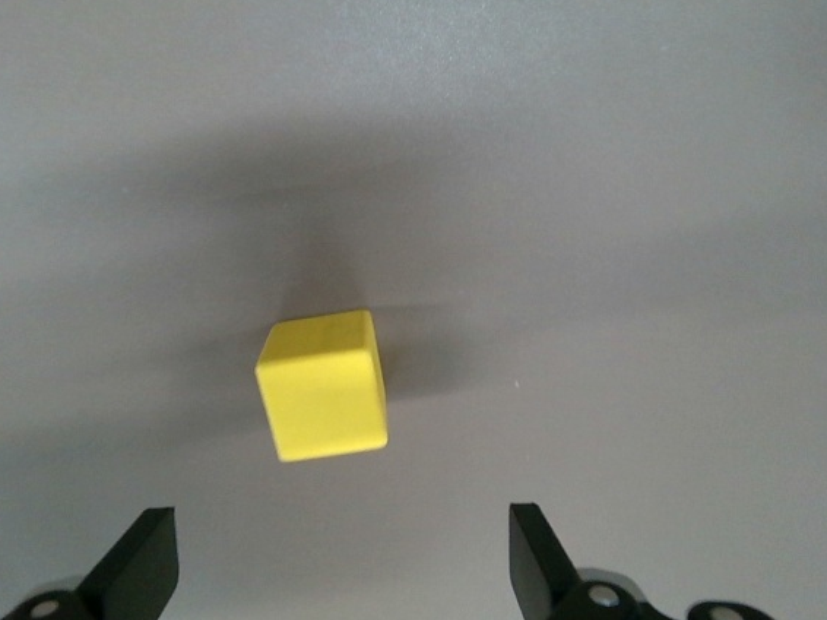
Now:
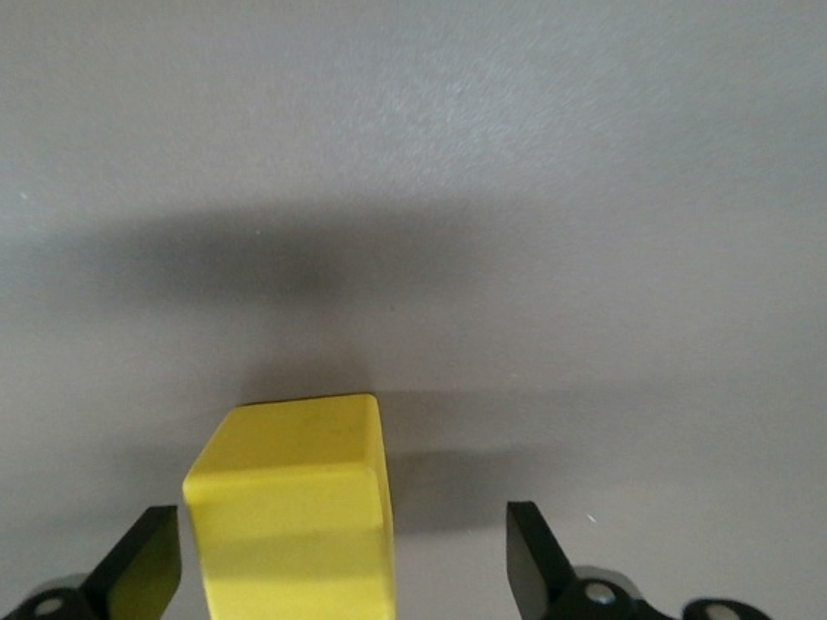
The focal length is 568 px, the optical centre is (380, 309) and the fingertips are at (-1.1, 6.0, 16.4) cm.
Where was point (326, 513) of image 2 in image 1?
[343, 381]
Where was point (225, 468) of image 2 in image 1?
[279, 358]
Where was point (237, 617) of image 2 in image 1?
[293, 445]
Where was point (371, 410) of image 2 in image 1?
[367, 319]
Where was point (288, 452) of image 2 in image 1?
[317, 348]
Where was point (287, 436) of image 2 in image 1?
[314, 339]
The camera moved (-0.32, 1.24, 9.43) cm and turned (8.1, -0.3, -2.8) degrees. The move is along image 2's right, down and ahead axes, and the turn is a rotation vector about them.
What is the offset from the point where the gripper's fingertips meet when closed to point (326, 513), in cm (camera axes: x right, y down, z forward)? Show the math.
Same point in image 1: (343, 381)
Lens distortion: small
With the camera's turn undone = (343, 381) rotated by (-8.1, 0.3, 2.8) degrees = (339, 463)
Disparity in y = 463 − 513 = -50 px
Pixels from centre = 463 − 309 = 154 px
Depth = (focal length × move down − pixels from centre × move ahead) / disparity = (568 × 1.24 − 154 × 9.43) / (-50) = (704.32 − 1452.22) / (-50) = -747.9 / (-50) = 15.0 cm
Right of the camera = (x − centre x) × depth / focal length = (326 − 380) × 15.0 / 568 = -1.4 cm
Down from the camera = (y − centre y) × depth / focal length = (513 − 309) × 15.0 / 568 = 5.4 cm
Offset = (right, down, depth) − fingertips = (-1.4, 5.4, 15.0) − (-1.1, 6.0, 16.4) = (-0.3, -0.6, -1.4) cm
If I closed now, would that point be between the fingertips? yes
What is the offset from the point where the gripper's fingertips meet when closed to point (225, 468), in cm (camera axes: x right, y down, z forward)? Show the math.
Same point in image 1: (279, 358)
Lens distortion: small
With the camera's turn undone = (279, 358) rotated by (-8.1, 0.3, 2.8) degrees = (276, 435)
Disparity in x = 276 − 225 = 51 px
Pixels from centre = 276 − 380 = -104 px
Depth = (focal length × move right − pixels from centre × move ahead) / disparity = (568 × (-0.32) − (-104) × 9.43) / 51 = (-181.76 − (-980.72)) / 51 = 798.96 / 51 = 15.7 cm
Right of the camera = (x − centre x) × depth / focal length = (225 − 380) × 15.7 / 568 = -4.3 cm
Down from the camera = (y − centre y) × depth / focal length = (468 − 309) × 15.7 / 568 = 4.4 cm
Offset = (right, down, depth) − fingertips = (-4.3, 4.4, 15.7) − (-1.1, 6.0, 16.4) = (-3.2, -1.6, -0.7) cm
If I closed now, would that point be between the fingertips? maybe
